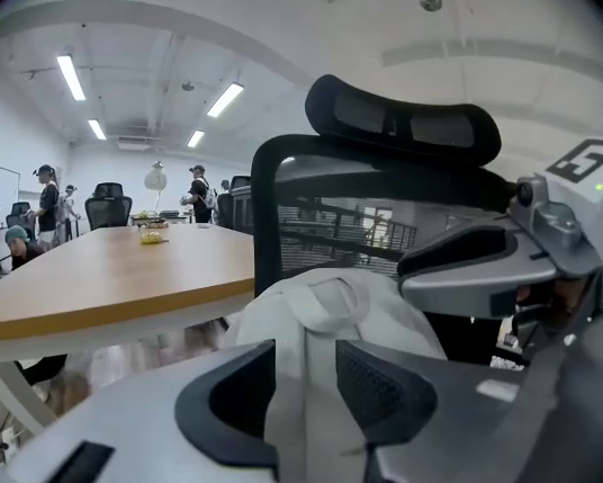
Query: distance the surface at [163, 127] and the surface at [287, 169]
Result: 243.9 inches
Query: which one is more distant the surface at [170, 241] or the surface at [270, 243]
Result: the surface at [170, 241]
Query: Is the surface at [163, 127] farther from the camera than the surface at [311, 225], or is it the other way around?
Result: the surface at [163, 127]
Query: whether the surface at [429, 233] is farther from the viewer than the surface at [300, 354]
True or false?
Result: true
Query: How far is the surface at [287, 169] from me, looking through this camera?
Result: 11.2 inches
